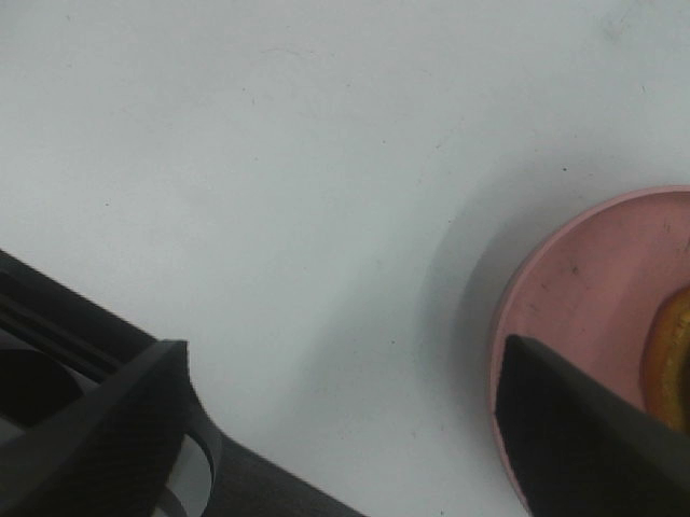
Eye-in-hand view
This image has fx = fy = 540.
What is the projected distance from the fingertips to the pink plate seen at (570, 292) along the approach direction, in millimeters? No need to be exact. Approximately 160 mm
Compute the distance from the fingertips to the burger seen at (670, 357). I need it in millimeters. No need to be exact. Approximately 223 mm
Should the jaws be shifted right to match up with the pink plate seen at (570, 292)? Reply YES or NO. YES
